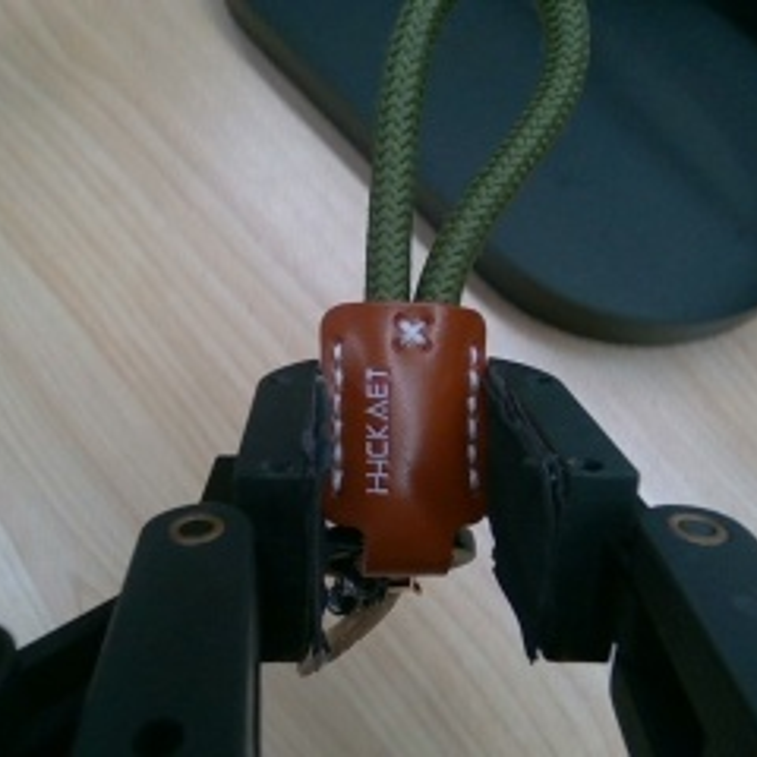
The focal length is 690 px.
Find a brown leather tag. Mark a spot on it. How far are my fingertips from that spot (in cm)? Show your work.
Where the fingertips would meet: at (400, 418), depth ≈ 11.2 cm
Brown leather tag: at (399, 348), depth ≈ 9.1 cm
Forward = object depth - fingertip depth = 9.1 - 11.2 = -2.1 cm
Right of the fingertips ≈ -0.2 cm
Down from the fingertips ≈ -1.0 cm
Distance = sqrt(forward^2 + right^2 + down^2) = sqrt((-2.1)^2 + (-0.2)^2 + (-1.0)^2) = 2.3 cm
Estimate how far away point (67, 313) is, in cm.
26.8
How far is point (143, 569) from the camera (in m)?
0.064
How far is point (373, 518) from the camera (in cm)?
8.9
